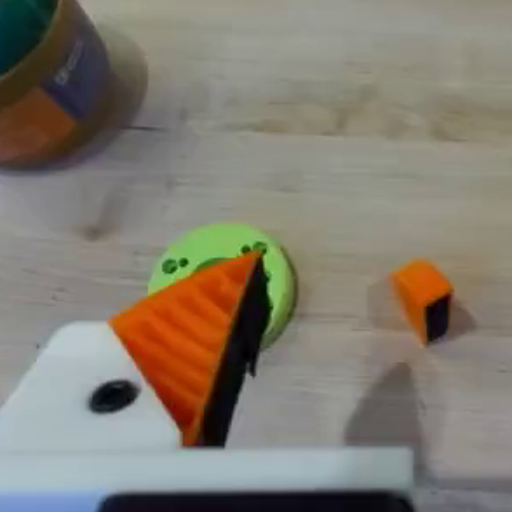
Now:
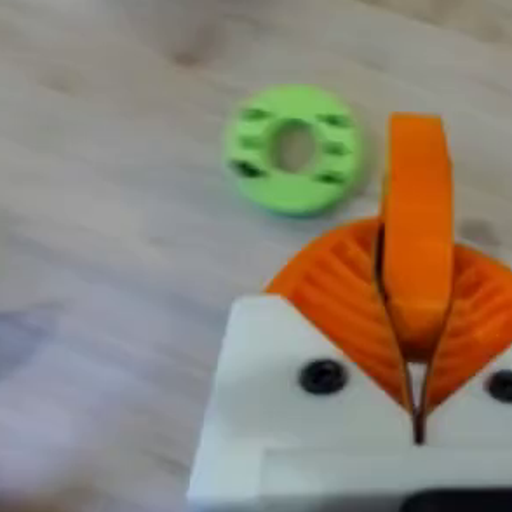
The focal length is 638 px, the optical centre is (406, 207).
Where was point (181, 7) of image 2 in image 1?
[83, 183]
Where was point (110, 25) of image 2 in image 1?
[12, 218]
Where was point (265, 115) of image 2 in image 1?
[183, 264]
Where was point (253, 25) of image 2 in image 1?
[158, 181]
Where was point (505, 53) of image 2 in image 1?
[411, 143]
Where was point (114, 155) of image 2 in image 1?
[35, 349]
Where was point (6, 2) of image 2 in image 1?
out of view
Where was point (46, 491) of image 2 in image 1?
out of view
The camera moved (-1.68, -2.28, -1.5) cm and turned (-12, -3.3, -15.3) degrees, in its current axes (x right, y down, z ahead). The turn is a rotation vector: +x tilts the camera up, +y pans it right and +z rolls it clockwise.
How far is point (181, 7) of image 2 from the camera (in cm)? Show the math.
In image 1: (83, 183)
Lens distortion: small
With the camera's turn undone = (83, 183) rotated by (12, 3.3, 15.3) degrees = (150, -32)
Disparity in y = -32 - 7 = -39 px
Pixels from centre = -32 - 207 = -239 px
Depth = (focal length × move down - pixels from centre × move ahead) / disparity = (638 × (-2.28) - (-239) × (-1.5)) / (-39) = (-1454.64 - 358.5) / (-39) = -1813.14 / (-39) = 46.5 cm
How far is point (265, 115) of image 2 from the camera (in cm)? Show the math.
In image 1: (183, 264)
Lens distortion: small
With the camera's turn undone = (183, 264) rotated by (12, 3.3, 15.3) degrees = (231, 76)
Disparity in y = 76 - 115 = -39 px
Pixels from centre = 76 - 207 = -131 px
Depth = (focal length × move down - pixels from centre × move ahead) / disparity = (638 × (-2.28) - (-131) × (-1.5)) / (-39) = (-1454.64 - 196.5) / (-39) = -1651.14 / (-39) = 42.3 cm
